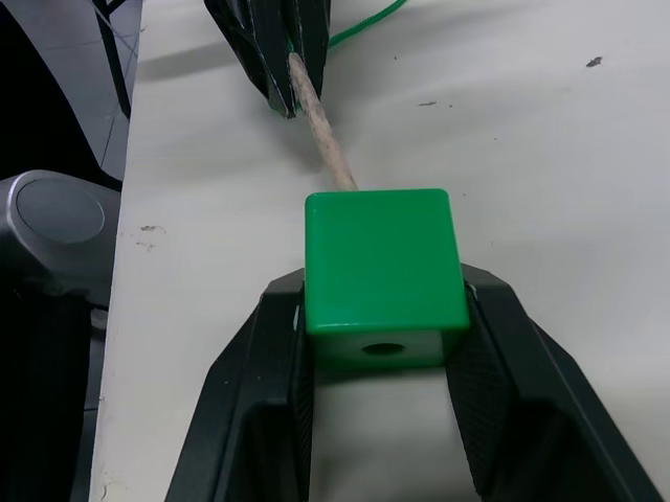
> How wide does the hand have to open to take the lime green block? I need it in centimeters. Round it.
Approx. 3 cm
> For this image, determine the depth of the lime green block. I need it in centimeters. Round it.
Approx. 7 cm
